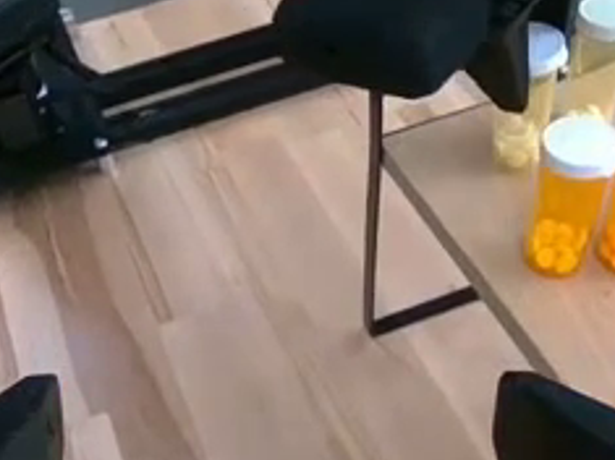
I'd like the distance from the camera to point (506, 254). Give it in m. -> Maybe 0.351 metres.
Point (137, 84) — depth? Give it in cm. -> Estimated at 66.0 centimetres.
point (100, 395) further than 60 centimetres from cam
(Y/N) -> N
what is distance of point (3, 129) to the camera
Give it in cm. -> Somewhere near 58.5 centimetres.
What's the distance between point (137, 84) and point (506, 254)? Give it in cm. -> ~39.4 centimetres
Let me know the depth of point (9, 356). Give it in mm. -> It's about 502 millimetres away.
